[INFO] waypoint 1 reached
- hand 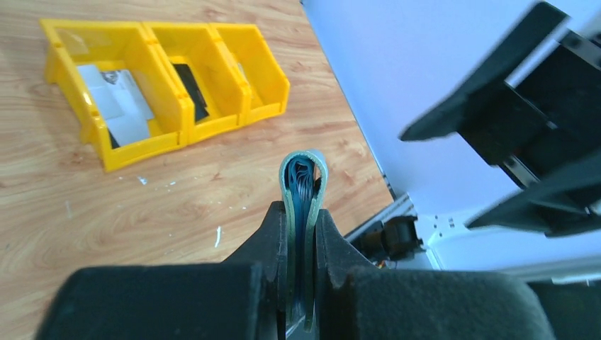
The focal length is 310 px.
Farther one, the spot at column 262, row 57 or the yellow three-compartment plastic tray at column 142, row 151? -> The spot at column 262, row 57.
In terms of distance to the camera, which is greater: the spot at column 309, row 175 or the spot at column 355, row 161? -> The spot at column 355, row 161.
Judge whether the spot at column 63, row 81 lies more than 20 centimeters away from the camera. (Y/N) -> Y.
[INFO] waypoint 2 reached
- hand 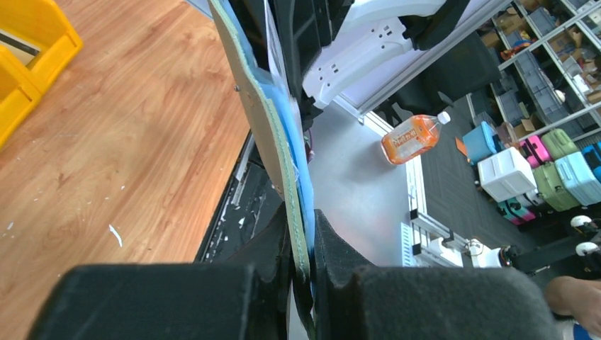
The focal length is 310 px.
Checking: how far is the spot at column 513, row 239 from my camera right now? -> 372.0 centimeters.
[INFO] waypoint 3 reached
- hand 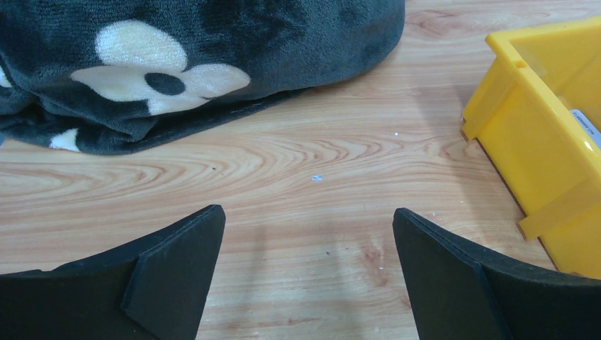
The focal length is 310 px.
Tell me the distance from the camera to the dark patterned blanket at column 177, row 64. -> 19.6 centimeters.
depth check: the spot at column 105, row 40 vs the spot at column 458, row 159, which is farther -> The spot at column 458, row 159.
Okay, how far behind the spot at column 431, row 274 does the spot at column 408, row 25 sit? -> 24.4 centimeters.
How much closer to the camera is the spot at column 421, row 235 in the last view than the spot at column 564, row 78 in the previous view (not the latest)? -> 391.7 centimeters.
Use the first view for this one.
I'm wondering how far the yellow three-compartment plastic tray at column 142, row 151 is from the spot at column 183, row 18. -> 32.8 centimeters.
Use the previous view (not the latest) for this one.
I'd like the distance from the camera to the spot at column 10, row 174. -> 36.9 centimeters.
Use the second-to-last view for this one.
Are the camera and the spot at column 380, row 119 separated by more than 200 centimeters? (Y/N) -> N.
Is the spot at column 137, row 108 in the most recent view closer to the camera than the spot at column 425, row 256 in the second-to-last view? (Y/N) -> Y.
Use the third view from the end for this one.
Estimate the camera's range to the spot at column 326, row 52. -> 99.6 centimeters.
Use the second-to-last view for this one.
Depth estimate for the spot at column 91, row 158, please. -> 43.3 centimeters.
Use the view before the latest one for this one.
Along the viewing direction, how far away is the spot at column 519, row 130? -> 418.5 centimeters.
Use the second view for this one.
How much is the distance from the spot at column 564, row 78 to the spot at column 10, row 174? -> 543.0 centimeters.
